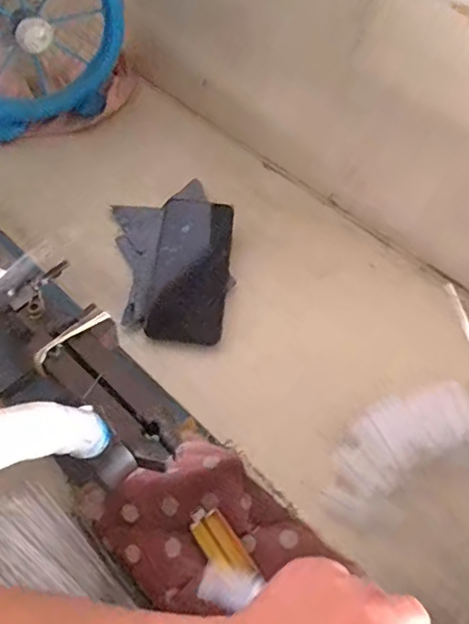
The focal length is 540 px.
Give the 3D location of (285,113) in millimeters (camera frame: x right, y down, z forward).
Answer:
(60, -232, 609)

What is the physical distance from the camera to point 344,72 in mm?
531

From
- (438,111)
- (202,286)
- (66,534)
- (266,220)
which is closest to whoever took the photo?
(66,534)

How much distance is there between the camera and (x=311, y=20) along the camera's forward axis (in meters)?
0.519

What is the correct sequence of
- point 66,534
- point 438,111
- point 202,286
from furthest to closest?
point 202,286 → point 438,111 → point 66,534

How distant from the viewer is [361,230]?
0.633 m

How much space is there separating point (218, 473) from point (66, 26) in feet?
1.835

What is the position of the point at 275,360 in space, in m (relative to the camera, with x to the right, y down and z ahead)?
(0.040, 0.047, 0.552)

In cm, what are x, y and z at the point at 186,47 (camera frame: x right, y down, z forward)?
(-5.9, -32.8, 62.6)

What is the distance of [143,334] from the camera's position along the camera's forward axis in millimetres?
534

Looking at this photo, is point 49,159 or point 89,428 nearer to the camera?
point 89,428

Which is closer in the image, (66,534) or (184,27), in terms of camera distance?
(66,534)

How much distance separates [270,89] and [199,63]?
0.103 meters

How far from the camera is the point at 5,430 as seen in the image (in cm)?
24.8

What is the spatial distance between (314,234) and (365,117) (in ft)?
0.465

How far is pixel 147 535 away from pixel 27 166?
0.461m

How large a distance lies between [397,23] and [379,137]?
0.393 feet

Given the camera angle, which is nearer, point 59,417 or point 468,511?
point 59,417

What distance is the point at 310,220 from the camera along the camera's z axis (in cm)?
63.3

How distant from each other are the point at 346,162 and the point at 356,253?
0.341ft

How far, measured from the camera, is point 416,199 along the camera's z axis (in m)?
0.580

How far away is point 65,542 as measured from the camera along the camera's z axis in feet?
1.416

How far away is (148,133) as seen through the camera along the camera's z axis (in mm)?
657
